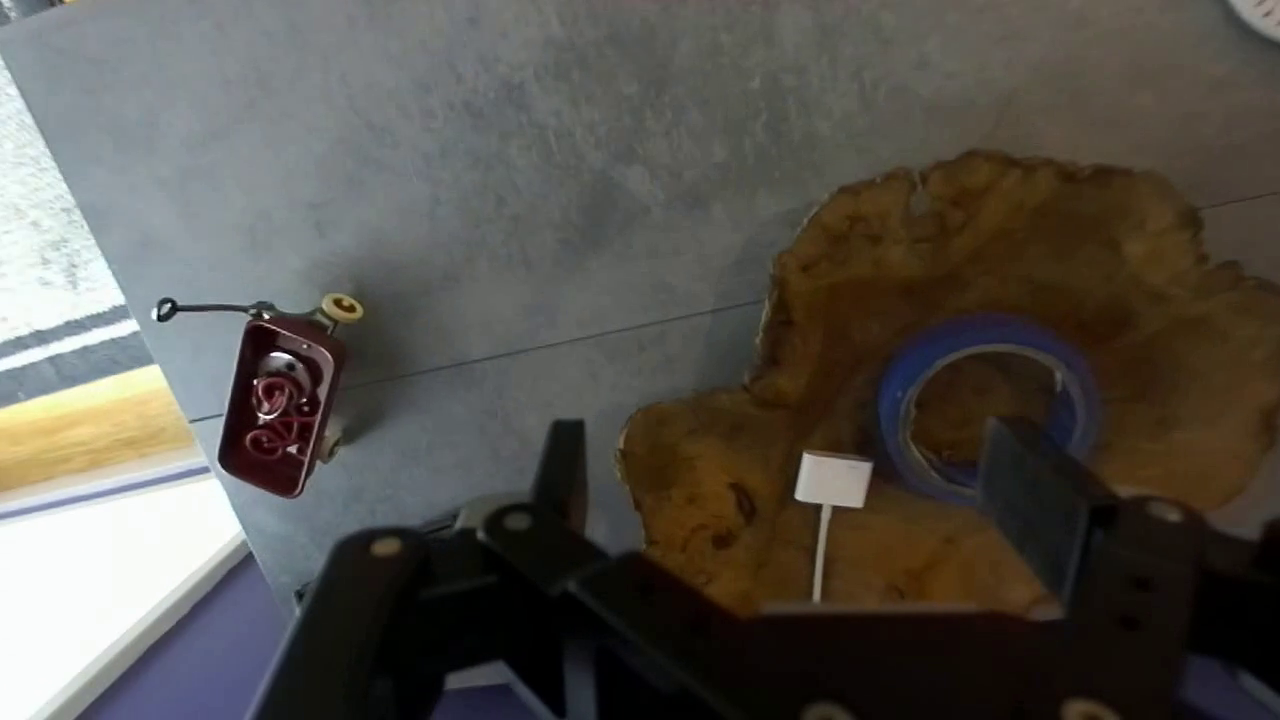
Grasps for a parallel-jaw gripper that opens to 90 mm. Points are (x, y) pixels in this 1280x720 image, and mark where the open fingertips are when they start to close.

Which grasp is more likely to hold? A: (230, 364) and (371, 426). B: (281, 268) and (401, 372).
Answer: A

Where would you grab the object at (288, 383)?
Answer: [[251, 314], [370, 410]]

